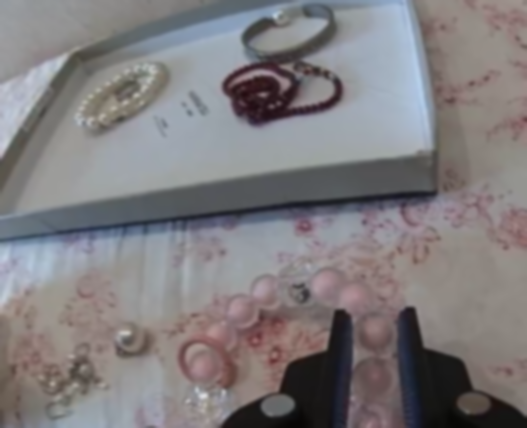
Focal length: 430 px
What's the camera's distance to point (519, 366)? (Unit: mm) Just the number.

119

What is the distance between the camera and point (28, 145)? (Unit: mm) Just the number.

307

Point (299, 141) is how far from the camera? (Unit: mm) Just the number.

218

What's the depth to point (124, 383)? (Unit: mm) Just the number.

171

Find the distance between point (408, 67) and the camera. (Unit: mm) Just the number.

225

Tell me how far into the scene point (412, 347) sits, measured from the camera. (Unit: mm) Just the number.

90

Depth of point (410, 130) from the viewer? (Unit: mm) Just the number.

197

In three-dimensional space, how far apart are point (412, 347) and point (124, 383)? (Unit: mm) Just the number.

134

